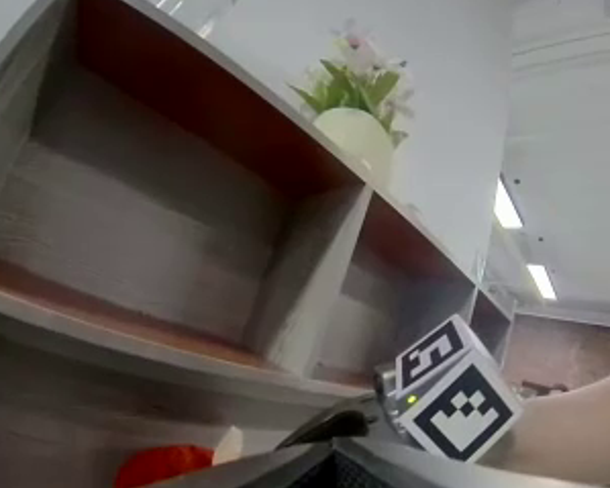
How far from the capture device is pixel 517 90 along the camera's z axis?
161.0 cm

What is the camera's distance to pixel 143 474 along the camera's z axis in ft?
0.797

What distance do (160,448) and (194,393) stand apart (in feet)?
0.249

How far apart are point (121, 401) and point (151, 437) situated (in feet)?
0.196

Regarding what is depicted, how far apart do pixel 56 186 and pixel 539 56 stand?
210.2 centimetres

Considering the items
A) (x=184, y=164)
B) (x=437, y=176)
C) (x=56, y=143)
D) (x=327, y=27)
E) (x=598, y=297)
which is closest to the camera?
(x=56, y=143)

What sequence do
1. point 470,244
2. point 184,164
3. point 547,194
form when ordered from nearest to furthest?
point 184,164
point 470,244
point 547,194

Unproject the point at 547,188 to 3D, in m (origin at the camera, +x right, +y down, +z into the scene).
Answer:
(2.063, -0.537, 2.244)

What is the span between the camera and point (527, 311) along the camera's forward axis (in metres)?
4.222

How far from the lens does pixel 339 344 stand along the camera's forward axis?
18.14 inches

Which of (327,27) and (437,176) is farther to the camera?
(437,176)

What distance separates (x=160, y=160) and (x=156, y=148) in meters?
0.014

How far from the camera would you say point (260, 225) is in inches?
14.98

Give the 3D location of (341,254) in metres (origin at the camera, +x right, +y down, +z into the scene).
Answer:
(0.035, 0.009, 0.296)

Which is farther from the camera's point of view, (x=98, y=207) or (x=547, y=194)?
(x=547, y=194)

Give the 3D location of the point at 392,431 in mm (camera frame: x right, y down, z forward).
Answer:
(63, 133, 189)

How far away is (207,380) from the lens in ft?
1.063

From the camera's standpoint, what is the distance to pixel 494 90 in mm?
897

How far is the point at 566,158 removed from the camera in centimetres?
185.6

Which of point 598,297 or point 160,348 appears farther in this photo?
point 598,297

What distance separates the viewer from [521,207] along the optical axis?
263.6 cm

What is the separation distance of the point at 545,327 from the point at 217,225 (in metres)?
5.666

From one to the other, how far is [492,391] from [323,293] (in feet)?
0.561
